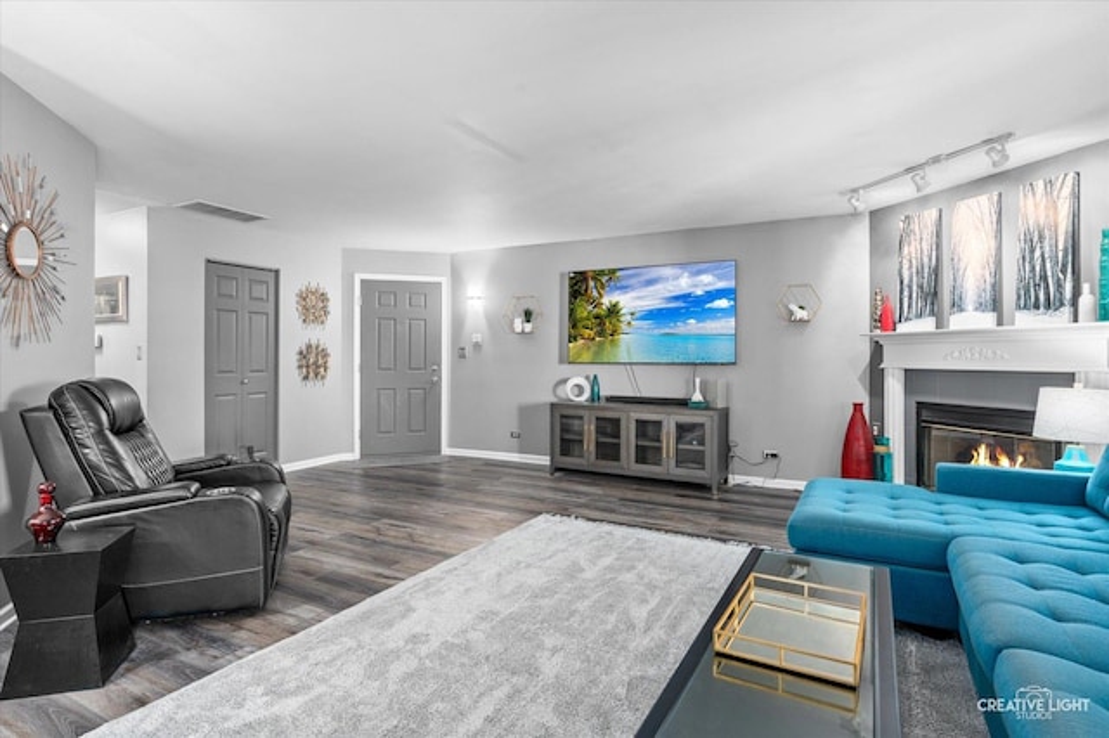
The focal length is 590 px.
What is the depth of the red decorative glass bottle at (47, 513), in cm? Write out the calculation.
Opposite edges: (53, 484), (36, 544)
Physical size ≈ 22.8 cm
Apparent size = √((53 − 36)² + (544 − 484)²) = 62 px
Depth = focal length × physical size ÷ apparent size = 590 × 22.8 ÷ 62 = 217.0 cm
